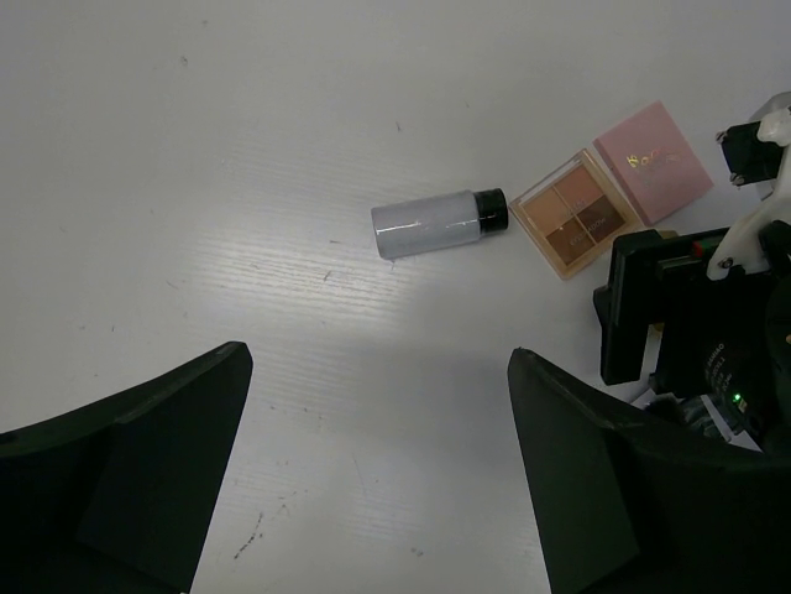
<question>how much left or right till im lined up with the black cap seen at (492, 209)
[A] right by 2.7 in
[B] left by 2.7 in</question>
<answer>A</answer>
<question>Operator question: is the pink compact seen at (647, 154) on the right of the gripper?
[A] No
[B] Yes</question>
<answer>B</answer>
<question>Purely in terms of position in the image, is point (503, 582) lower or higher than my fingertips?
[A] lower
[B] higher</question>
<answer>A</answer>
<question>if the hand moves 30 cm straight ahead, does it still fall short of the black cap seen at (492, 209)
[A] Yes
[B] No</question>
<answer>B</answer>
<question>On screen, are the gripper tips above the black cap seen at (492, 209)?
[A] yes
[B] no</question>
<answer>B</answer>
